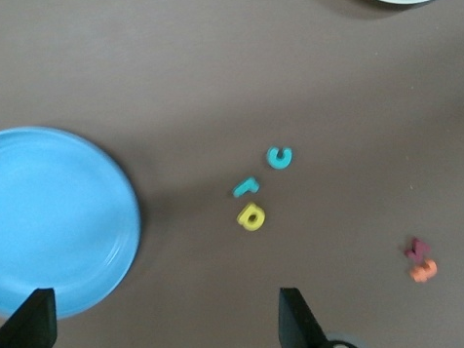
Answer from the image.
Query: Straight-line distance, gripper fingertips to the blue plate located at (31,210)? Answer in a sentence.
Result: The fingertips are 10.3 inches from the blue plate.
